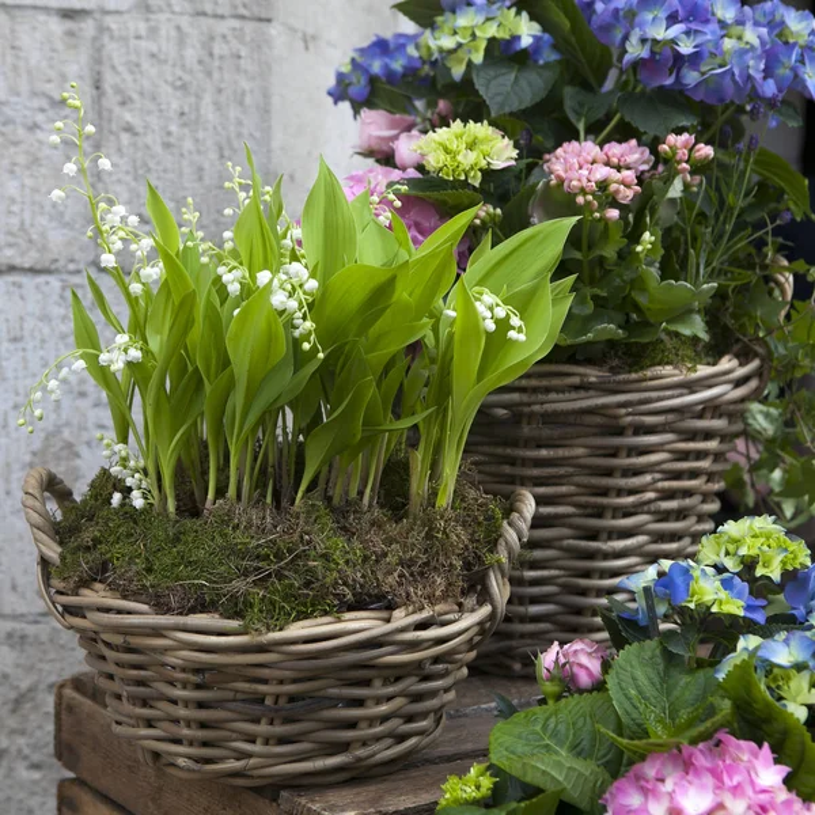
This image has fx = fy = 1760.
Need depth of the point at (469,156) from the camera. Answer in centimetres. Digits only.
125.5
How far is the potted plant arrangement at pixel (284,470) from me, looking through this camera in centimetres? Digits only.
114.9
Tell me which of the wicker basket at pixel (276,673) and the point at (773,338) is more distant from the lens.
point at (773,338)
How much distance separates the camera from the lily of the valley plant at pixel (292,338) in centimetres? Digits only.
110.1
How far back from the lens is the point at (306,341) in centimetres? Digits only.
108.1
